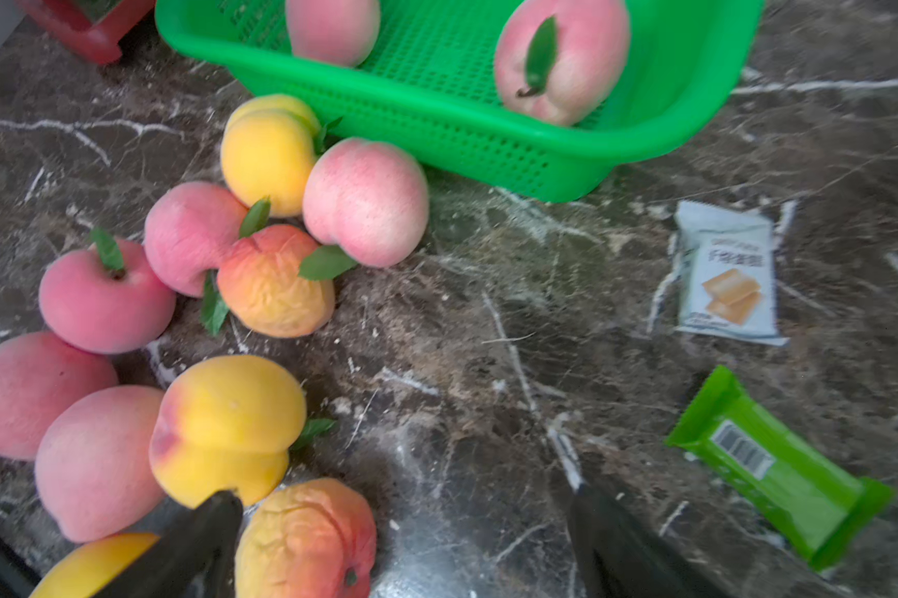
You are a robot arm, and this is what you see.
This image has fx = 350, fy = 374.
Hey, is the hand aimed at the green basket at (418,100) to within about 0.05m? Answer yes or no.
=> no
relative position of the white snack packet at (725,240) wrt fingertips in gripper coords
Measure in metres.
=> Move the gripper 0.195m to the right, 0.026m up and 0.149m forward.
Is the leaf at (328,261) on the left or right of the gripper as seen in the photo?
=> From what I can see, left.
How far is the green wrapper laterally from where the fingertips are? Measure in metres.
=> About 0.198m to the right, I think.
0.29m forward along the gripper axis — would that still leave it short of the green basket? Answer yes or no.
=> no
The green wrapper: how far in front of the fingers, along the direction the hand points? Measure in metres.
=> Something like 0.055m.
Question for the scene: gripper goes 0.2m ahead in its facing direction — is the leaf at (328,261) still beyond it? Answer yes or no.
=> no
